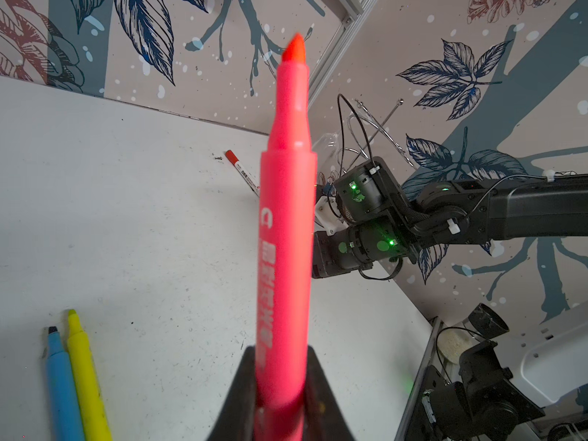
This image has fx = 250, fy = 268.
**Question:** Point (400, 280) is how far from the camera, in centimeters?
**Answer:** I'd say 74.9 centimeters.

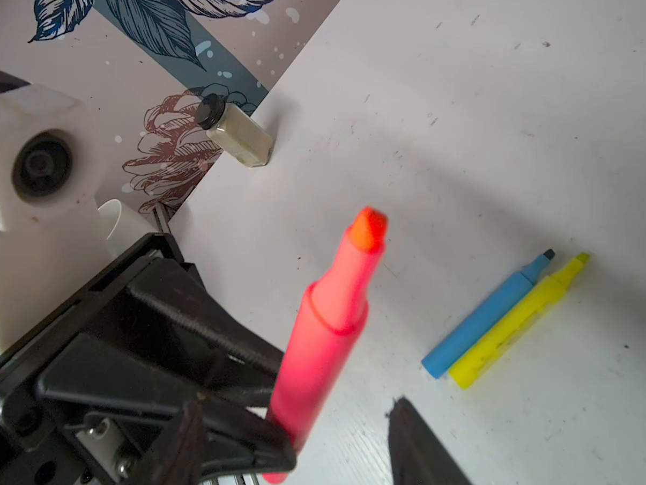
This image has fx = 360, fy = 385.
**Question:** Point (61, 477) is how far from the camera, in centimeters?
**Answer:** I'd say 13.1 centimeters.

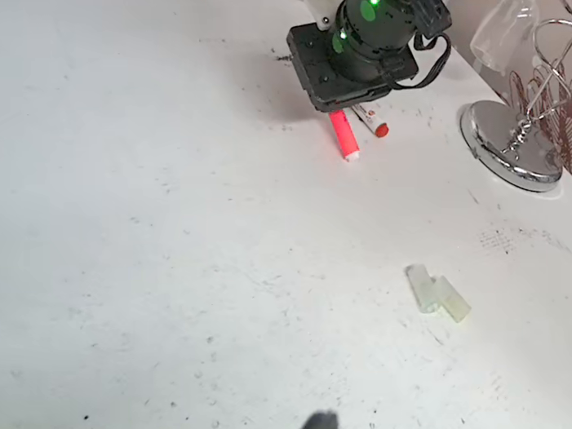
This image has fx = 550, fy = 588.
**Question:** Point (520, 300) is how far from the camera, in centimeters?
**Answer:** I'd say 49.2 centimeters.

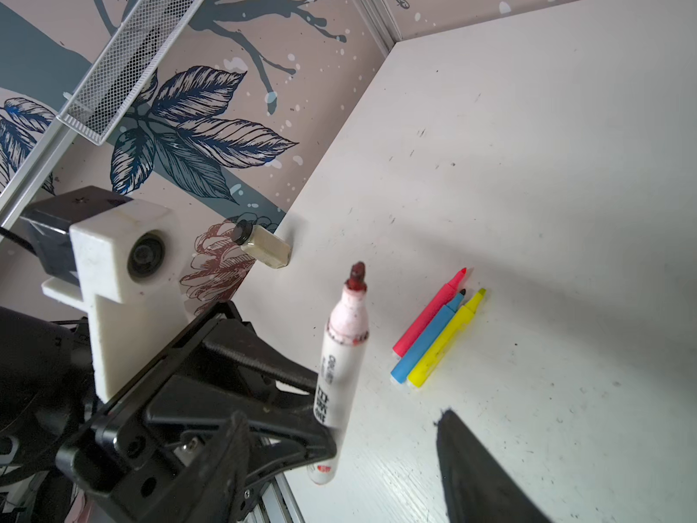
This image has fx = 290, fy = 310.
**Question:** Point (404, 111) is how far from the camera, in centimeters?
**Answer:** I'd say 53.2 centimeters.

